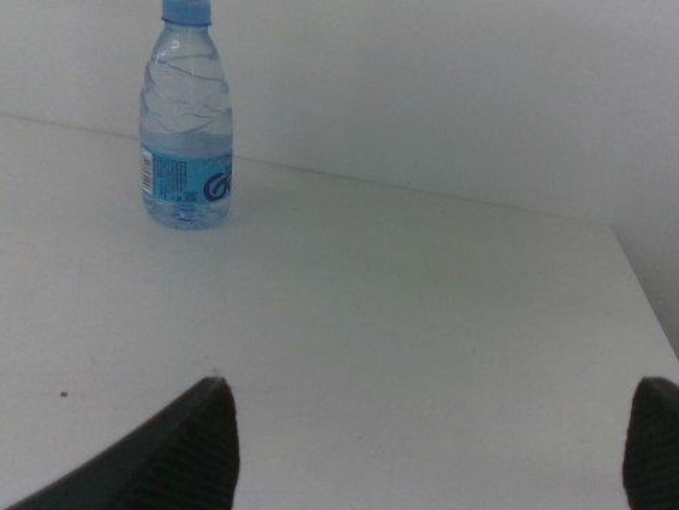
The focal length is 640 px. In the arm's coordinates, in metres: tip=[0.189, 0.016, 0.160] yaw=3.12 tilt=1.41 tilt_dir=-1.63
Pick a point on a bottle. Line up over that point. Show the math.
Bottle: at (187, 128)
Going straight down, the gripper lands: below the picture
Offset right in the picture ≈ -0.145 m
Offset up in the picture ≈ 0.360 m
Picture right, in the arm's axes = (cos(yaw), sin(yaw)) = (cos(3.12), sin(3.12)) = (-1.000, 0.022)
Picture up, in the arm's axes = (-sin(yaw), cos(yaw)) = (-0.022, -1.000)
Move = offset right × picture right + offset up × picture up = -0.145 × (-1.000, 0.022) + 0.360 × (-0.022, -1.000) = (0.137, -0.363) m
Target = tip + move = (0.189, 0.016) + (0.137, -0.363) = (0.326, -0.347) m
Length of the move = √(0.137² + (-0.363)²) = 0.388 m
Lined up before moving (within 0.02 m)? 0.388 ≥ 0.02, so no
